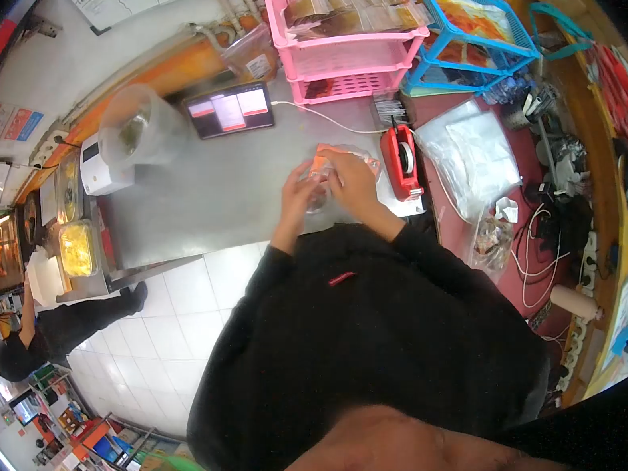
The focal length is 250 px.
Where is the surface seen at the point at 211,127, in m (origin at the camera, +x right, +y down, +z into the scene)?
(-0.311, -0.333, 0.657)

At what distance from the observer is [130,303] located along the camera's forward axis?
1.659 meters

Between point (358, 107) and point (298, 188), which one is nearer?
point (298, 188)

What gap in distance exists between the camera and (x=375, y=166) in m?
0.618

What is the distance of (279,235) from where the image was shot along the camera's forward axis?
1.473ft

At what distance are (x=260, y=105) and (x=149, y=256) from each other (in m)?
0.661

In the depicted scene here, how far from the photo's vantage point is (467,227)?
634 mm

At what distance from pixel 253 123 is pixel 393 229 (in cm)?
51.5

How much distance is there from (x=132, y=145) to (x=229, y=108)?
1.139 feet

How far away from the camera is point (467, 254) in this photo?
634mm

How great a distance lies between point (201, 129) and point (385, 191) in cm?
60.1

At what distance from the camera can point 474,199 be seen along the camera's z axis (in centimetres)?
61.7

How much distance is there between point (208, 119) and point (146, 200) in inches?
15.43

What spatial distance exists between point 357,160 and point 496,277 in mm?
581

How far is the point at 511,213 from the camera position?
0.578 meters

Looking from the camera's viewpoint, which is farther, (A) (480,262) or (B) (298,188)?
(A) (480,262)

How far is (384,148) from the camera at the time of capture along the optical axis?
649 millimetres

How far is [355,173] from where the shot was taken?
0.400 m

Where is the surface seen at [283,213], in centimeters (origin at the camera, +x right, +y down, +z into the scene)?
(-5.6, -4.0, 45.7)

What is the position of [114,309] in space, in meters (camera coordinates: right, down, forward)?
(-1.907, 0.689, 1.699)
